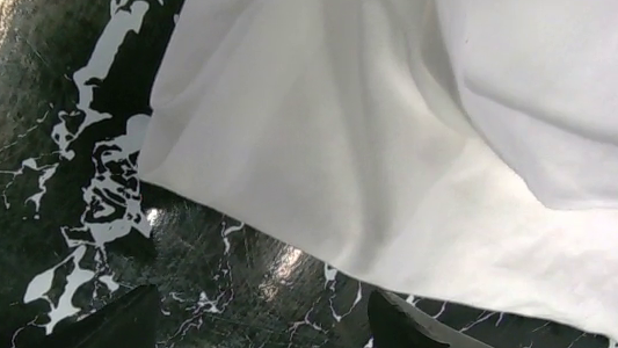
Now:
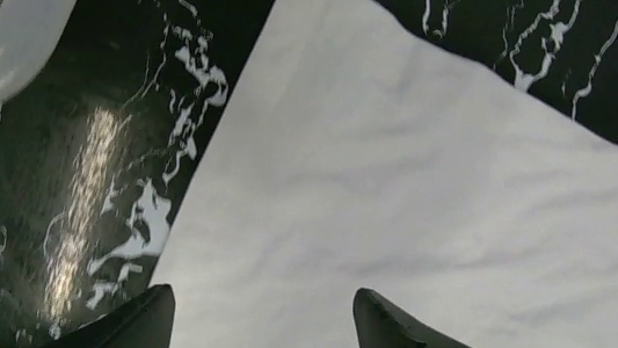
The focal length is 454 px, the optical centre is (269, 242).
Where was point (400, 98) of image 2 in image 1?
out of view
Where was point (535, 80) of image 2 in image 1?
out of view
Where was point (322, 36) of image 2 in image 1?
out of view
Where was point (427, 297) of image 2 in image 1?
out of view
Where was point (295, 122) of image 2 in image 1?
out of view
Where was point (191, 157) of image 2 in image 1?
out of view
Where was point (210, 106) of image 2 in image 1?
out of view
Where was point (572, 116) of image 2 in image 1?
out of view
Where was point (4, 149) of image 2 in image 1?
out of view
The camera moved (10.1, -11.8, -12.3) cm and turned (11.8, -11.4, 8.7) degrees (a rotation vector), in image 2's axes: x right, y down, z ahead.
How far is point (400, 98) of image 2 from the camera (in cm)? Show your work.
Same point in image 1: out of view, so can't triangulate
Estimated depth ≈ 23.0 cm
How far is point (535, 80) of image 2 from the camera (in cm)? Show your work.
Same point in image 1: out of view, so can't triangulate
Estimated depth ≈ 23.8 cm
